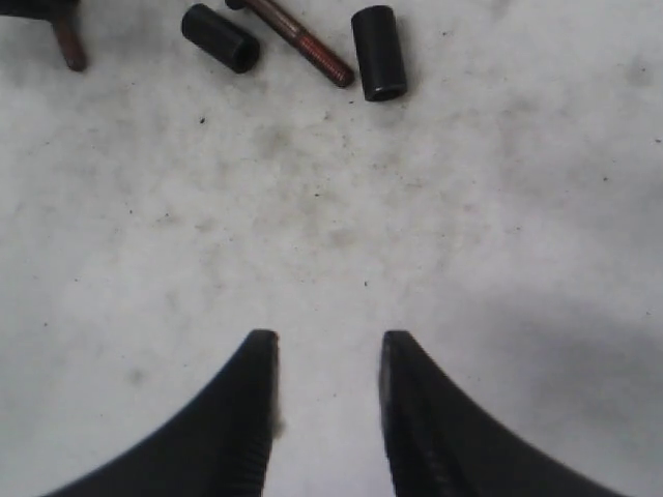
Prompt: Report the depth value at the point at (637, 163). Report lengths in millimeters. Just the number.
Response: 183

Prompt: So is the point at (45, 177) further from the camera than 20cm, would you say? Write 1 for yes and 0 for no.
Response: 1

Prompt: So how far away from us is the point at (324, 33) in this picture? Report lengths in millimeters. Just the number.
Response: 227

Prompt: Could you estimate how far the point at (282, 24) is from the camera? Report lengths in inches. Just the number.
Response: 8.8

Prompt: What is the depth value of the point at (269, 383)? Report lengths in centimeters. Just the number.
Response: 10.2

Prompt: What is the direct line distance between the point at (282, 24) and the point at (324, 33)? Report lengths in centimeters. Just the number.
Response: 1.9

